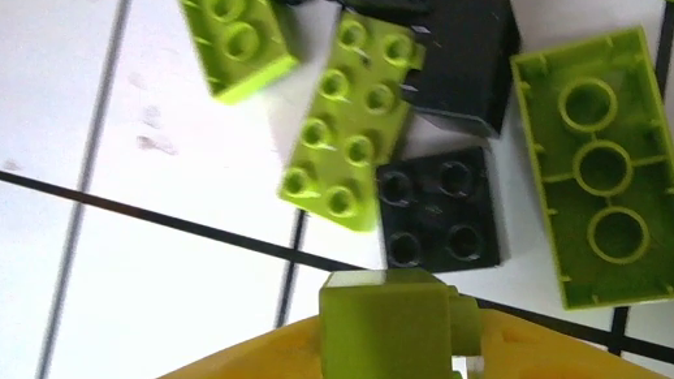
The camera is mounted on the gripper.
(1) Can I get the width of the black brick located at <444, 212>?
Options: 3.1 cm | 6.6 cm
Solution: 3.1 cm
(2) How do the lime green brick located at <388, 356> and the black brick located at <444, 212> compare, which is closer to the camera?
Options: the black brick | the lime green brick
Solution: the lime green brick
